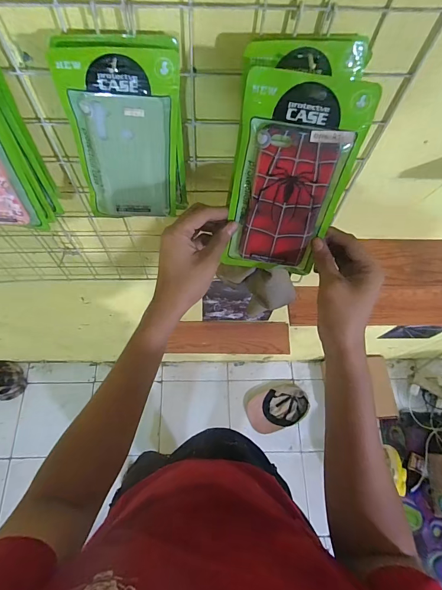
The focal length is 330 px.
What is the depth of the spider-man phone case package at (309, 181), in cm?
34.6
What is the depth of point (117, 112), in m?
0.366
